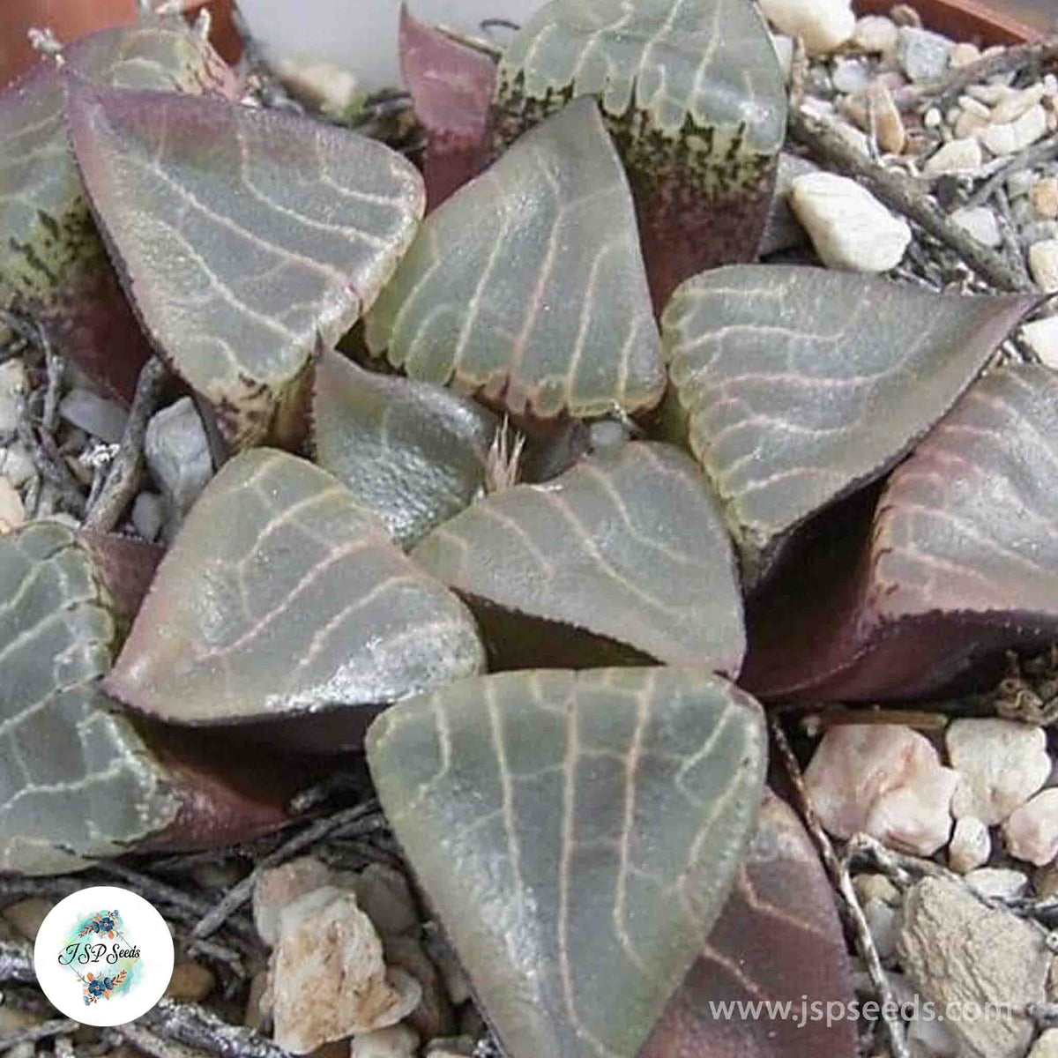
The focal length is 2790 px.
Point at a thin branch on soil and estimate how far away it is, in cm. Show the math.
Position in the image: (903, 199)
Edge pixels: (790, 115), (1038, 292)
Size in the image = √((1038 − 790)² + (292 − 115)²) = 305 px
Physical size ≈ 2.4 cm
Distance from the camera = focal length × physical size ÷ size in the image = 2790 × 2.4 ÷ 305 = 22.0 cm
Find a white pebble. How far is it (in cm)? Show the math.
Position in the image: (882, 786)
Edge pixels: (815, 753), (950, 819)
Size in the image = √((950 − 815)² + (819 − 753)²) = 150 px
Physical size ≈ 1.0 cm
Distance from the camera = focal length × physical size ÷ size in the image = 2790 × 1.0 ÷ 150 = 18.6 cm
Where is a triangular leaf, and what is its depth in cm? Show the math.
Position in the image: (286, 610)
Edge pixels: (144, 607), (471, 617)
Size in the image = √((471 − 144)² + (617 − 607)²) = 327 px
Physical size ≈ 2.0 cm
Distance from the camera = focal length × physical size ÷ size in the image = 2790 × 2.0 ÷ 327 = 17.1 cm
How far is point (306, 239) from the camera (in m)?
0.19
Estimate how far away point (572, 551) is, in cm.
17.6
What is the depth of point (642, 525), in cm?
18.0
